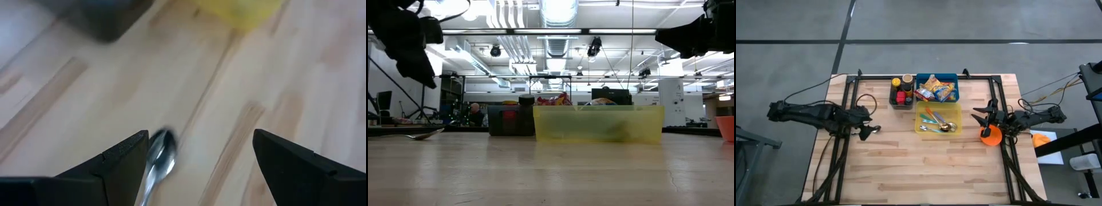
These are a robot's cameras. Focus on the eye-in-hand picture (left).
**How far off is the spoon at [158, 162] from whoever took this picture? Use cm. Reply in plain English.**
That's 19.9 centimetres.

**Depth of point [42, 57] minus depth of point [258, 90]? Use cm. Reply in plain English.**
Approximately -5.6 centimetres.

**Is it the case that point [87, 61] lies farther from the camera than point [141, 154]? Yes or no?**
Yes.

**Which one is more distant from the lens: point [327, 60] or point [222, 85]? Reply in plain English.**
Looks like point [327, 60].

